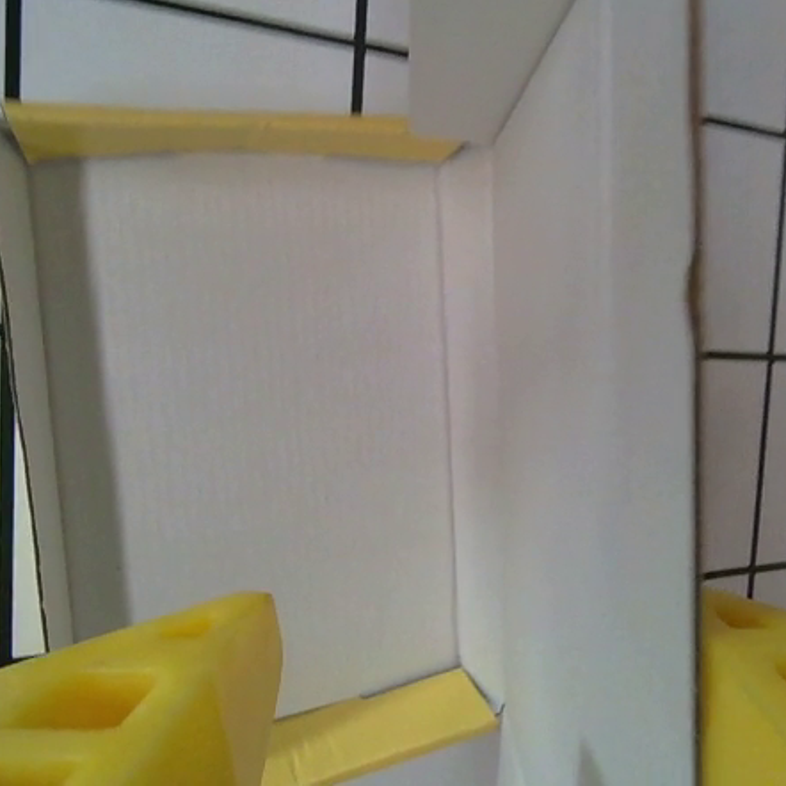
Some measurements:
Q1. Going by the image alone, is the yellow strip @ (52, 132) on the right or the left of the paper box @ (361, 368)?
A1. Left.

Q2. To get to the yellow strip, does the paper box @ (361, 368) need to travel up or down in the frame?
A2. Up.

